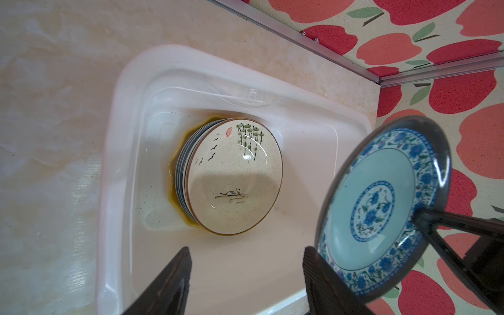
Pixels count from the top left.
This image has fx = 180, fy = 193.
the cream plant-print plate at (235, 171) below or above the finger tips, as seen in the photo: Above.
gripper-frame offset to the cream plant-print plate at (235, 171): 2.3 cm to the left, then 7.1 cm down, then 19.3 cm forward.
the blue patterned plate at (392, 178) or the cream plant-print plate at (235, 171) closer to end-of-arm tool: The blue patterned plate.
